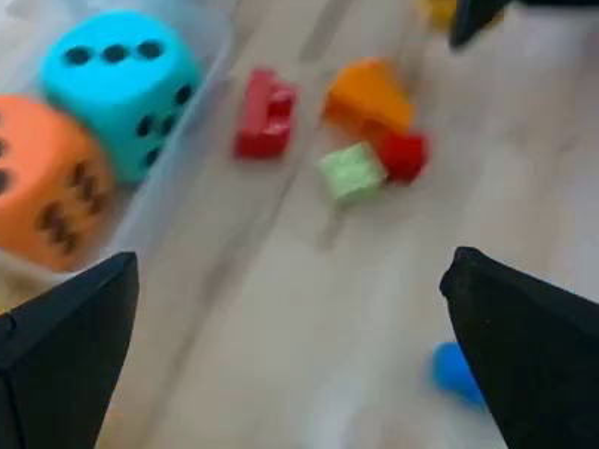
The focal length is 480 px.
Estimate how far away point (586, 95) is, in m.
0.393
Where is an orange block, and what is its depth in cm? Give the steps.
Position in the image: (369, 109)
Endpoints: (336, 80), (411, 118)
Apparent span = √((411 - 336)² + (118 - 80)²) = 84 px
Actual span ≈ 6.0 cm
Distance from the camera = focal length × actual span / apparent span = 480 × 6.0 / 84 = 34.3 cm
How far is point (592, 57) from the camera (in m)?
0.416
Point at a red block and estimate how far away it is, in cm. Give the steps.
Position in the image: (263, 131)
Endpoints: (257, 159), (276, 76)
Apparent span = √((276 - 257)² + (159 - 76)²) = 85 px
Actual span ≈ 6.4 cm
Distance from the camera = focal length × actual span / apparent span = 480 × 6.4 / 85 = 36.1 cm
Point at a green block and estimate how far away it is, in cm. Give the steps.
Position in the image: (353, 171)
Endpoints: (327, 184), (379, 162)
Apparent span = √((379 - 327)² + (184 - 162)²) = 56 px
Actual span ≈ 4.0 cm
Distance from the camera = focal length × actual span / apparent span = 480 × 4.0 / 56 = 34.3 cm
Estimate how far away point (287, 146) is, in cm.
34.6
